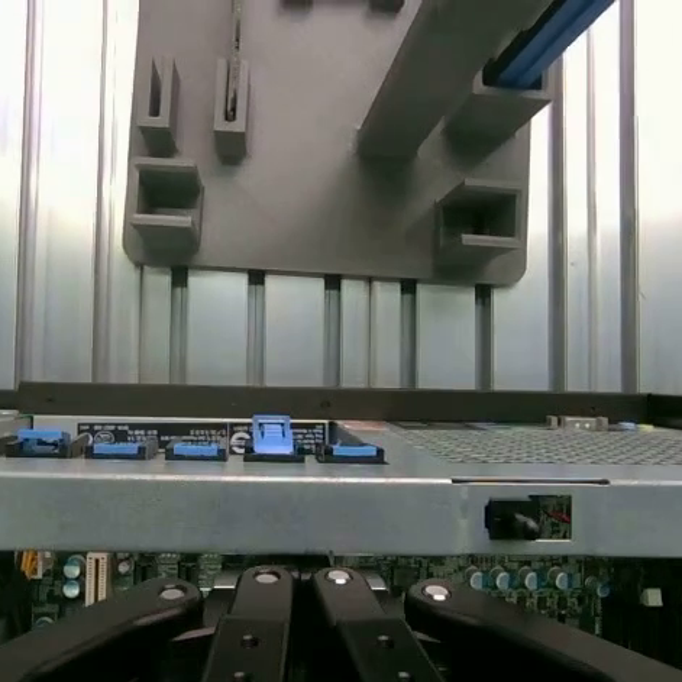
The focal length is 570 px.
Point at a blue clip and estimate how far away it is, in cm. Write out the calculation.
Position in the image: (274, 440)
Edge pixels: (252, 435), (291, 435)
Span in pixels = 291 - 252 = 39 px
Actual span ≈ 1.1 cm
Distance = focal length × actual span / span in pixels = 570 × 1.1 / 39 = 16.1 cm
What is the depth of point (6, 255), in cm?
28.9
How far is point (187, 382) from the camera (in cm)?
29.1
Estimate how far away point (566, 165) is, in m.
0.30
